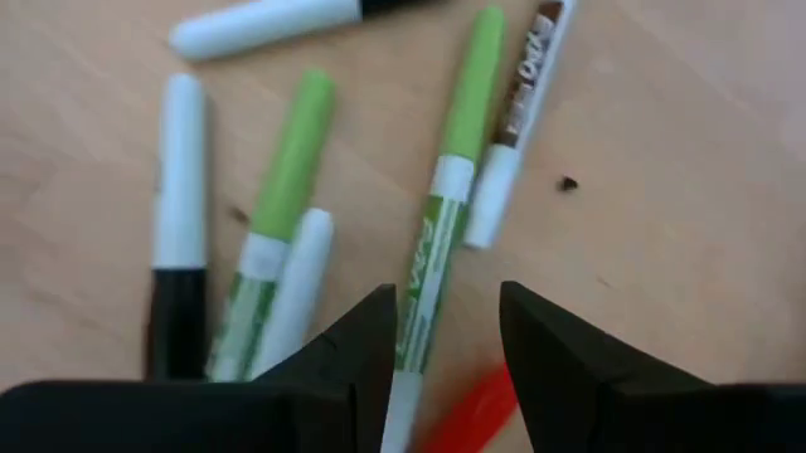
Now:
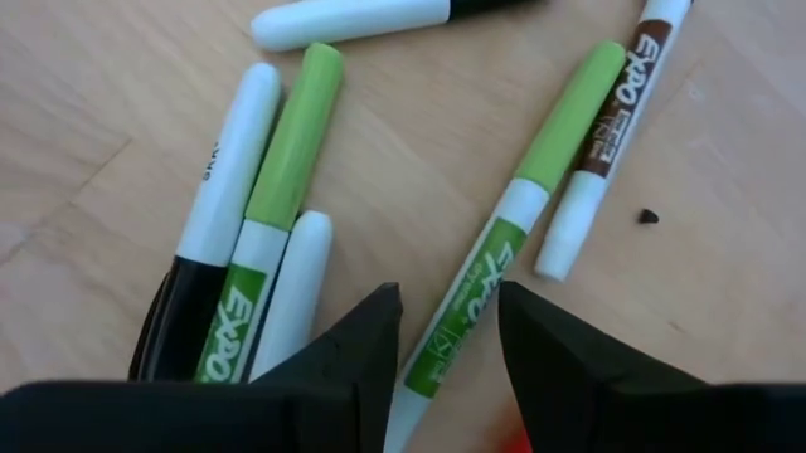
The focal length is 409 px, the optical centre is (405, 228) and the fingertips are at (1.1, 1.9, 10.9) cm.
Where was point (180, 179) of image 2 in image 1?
[128, 192]
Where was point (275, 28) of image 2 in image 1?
[197, 39]
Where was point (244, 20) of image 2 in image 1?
[164, 32]
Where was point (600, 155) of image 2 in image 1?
[506, 128]
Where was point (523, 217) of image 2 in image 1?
[455, 191]
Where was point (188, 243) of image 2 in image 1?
[162, 255]
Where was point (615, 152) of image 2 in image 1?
[522, 124]
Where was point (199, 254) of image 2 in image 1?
[176, 264]
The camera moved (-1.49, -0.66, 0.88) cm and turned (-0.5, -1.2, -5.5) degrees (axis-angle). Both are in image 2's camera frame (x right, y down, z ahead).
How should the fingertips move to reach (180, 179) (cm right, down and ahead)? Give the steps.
Match in image 1: (128, 192)
Lens distortion: small
Corrected for the turn = (128, 192) rotated by (0.5, 1.2, 5.5) degrees = (145, 163)
Shift in x = 145 - 180 = -35 px
Pixels from centre = 145 - 405 = -260 px
Depth = (focal length * move right - pixels from centre * move ahead) / shift = (409 * (-1.49) - (-260) * 0.88) / (-35) = (-609.41 - (-228.8)) / (-35) = -380.61 / (-35) = 10.9 cm
Right of the camera = (x - centre x) * depth / focal length = (180 - 405) * 10.9 / 409 = -6.0 cm
Down from the camera = (y - centre y) * depth / focal length = (179 - 228) * 10.9 / 409 = -1.3 cm
From the fingertips = (right, down, depth) - fingertips = (-6.0, -1.3, 10.9) - (1.1, 1.9, 10.9) = (-7.1, -3.2, 0.0) cm
Between the fingers? no
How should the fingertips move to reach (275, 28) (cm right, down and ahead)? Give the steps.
Match in image 1: (197, 39)
Lens distortion: small
Corrected for the turn = (197, 39) rotated by (0.5, 1.2, 5.5) degrees = (226, 18)
Shift in x = 226 - 275 = -49 px
Pixels from centre = 226 - 405 = -179 px
Depth = (focal length * move right - pixels from centre * move ahead) / shift = (409 * (-1.49) - (-179) * 0.88) / (-49) = (-609.41 - (-157.52)) / (-49) = -451.89 / (-49) = 9.2 cm
Right of the camera = (x - centre x) * depth / focal length = (275 - 405) * 9.2 / 409 = -2.9 cm
Down from the camera = (y - centre y) * depth / focal length = (28 - 228) * 9.2 / 409 = -4.5 cm
From the fingertips = (right, down, depth) - fingertips = (-2.9, -4.5, 9.2) - (1.1, 1.9, 10.9) = (-4.0, -6.4, -1.7) cm
Between the fingers? no
